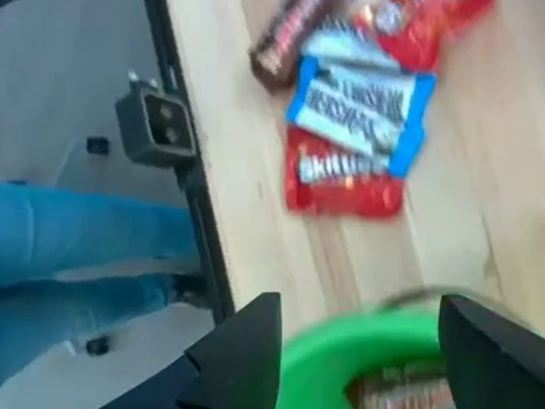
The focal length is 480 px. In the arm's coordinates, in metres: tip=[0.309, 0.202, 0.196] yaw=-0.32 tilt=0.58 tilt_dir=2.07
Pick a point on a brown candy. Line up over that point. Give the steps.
Brown candy: at (405, 396)
Where the gripper would land: (487, 276)
Gap right in the picture ≈ -0.036 m
Gap up in the picture ≈ -0.065 m
Picture right, in the arm's axes = (cos(yaw), sin(yaw)) = (cos(-0.32), sin(-0.32)) = (0.949, -0.315)
Picture up, in the arm's axes = (-sin(yaw), cos(yaw)) = (0.315, 0.949)
Move = gap right * picture right + gap up * picture up = -0.036 * (0.949, -0.315) + (-0.065) * (0.315, 0.949) = (-0.055, -0.050) m
Goal = tip + move = (0.309, 0.202) + (-0.055, -0.050) = (0.254, 0.152) m
Length of the move = sqrt((-0.055)^2 + (-0.050)^2) = 0.074 m
Lined up before moving (within 0.02 m)? 0.074 >= 0.02, so no
